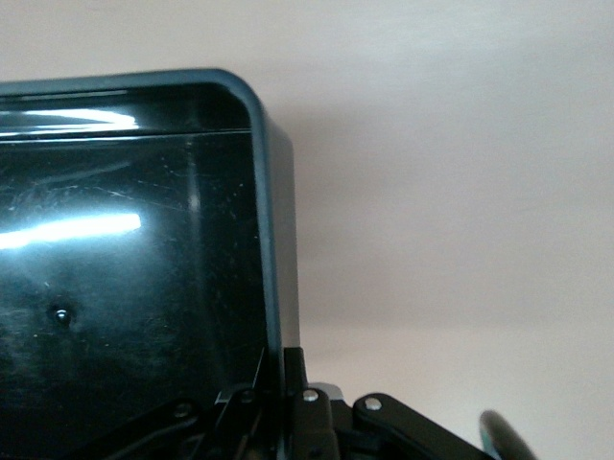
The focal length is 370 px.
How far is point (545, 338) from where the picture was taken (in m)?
0.390

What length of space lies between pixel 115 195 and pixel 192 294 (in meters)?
0.070

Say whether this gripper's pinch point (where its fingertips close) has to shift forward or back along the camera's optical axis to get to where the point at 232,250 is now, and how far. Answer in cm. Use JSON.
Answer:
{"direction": "forward", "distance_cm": 4.6}

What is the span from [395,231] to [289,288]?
23.4 centimetres

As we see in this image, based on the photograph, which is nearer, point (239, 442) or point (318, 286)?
point (239, 442)

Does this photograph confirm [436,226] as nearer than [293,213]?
No

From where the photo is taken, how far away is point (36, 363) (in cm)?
23.5

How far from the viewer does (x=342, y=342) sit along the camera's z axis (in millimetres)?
416

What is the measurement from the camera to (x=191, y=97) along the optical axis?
0.131m

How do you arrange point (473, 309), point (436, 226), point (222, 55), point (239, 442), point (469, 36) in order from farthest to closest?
point (473, 309) > point (436, 226) > point (222, 55) > point (469, 36) > point (239, 442)

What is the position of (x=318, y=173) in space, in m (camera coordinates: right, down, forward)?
(0.008, -0.054, 0.350)

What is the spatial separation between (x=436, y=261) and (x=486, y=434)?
0.517 feet

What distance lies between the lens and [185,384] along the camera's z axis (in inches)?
9.04

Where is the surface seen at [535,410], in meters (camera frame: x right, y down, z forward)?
(0.262, 0.207, 0.425)

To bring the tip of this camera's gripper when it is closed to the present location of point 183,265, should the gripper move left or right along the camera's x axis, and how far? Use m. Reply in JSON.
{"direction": "left", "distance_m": 0.061}

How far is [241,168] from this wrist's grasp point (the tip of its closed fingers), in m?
0.102

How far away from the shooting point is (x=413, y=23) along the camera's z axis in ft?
0.978

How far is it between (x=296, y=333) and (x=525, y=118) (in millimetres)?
279

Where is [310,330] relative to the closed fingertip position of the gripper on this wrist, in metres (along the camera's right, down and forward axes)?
(0.012, 0.050, 0.250)

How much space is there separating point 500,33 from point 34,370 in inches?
16.43

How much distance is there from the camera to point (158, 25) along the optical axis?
1.038 feet

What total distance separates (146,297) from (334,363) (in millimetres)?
269

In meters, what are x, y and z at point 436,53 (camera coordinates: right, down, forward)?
(0.104, -0.147, 0.304)

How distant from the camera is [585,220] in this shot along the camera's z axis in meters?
0.342

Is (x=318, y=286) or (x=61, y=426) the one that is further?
(x=318, y=286)

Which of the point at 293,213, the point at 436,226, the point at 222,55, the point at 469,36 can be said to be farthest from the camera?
the point at 436,226

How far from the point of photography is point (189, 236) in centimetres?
20.8
